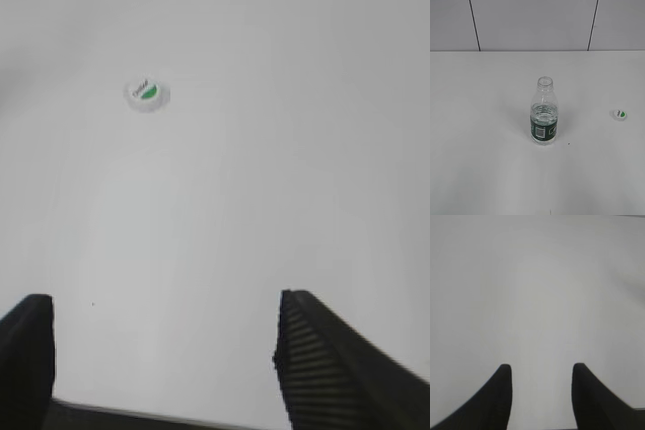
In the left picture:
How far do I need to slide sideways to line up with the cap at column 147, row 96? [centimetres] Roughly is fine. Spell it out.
one centimetre left
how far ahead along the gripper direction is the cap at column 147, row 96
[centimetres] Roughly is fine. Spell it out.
thirty-one centimetres
